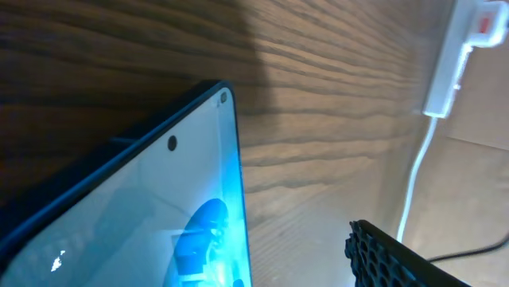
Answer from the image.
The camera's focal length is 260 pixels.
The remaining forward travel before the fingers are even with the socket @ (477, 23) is 11 inches.
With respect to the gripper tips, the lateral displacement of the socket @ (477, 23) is 11 inches to the right.
